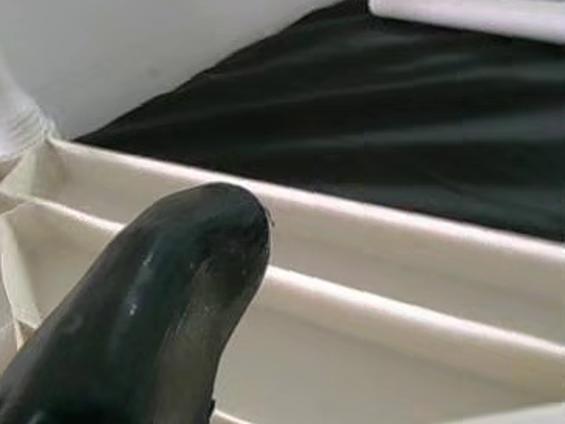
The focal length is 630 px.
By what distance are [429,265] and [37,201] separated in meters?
0.261

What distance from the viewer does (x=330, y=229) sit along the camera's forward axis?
1.003 ft

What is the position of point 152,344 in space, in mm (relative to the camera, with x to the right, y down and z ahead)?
(-13, 13, 66)

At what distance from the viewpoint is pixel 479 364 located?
238mm

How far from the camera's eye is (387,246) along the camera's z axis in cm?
28.7

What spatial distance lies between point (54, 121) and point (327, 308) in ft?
1.039

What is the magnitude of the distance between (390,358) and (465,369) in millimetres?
32

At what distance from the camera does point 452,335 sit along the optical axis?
24.6 cm

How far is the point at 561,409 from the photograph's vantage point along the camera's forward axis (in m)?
0.208

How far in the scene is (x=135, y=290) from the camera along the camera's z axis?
0.228ft

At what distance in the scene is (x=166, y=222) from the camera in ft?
0.268

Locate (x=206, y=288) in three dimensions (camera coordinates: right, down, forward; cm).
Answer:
(-0.9, 0.9, 7.8)

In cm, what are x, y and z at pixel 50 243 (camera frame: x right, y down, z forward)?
(-13.4, 1.8, 39.2)

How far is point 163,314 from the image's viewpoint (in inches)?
2.69

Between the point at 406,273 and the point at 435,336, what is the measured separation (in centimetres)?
3.5

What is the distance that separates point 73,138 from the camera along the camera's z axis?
1.716 feet

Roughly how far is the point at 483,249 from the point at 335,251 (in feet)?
0.233
